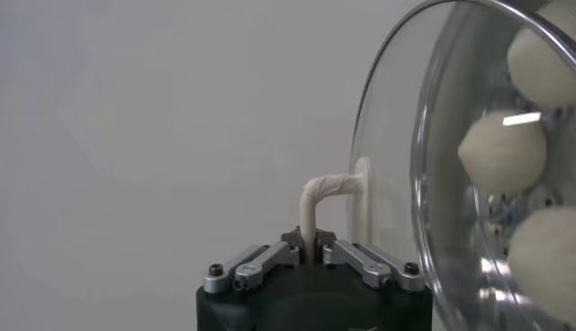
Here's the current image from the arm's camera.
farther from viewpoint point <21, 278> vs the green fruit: not in view
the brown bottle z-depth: can't see any brown bottle
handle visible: yes
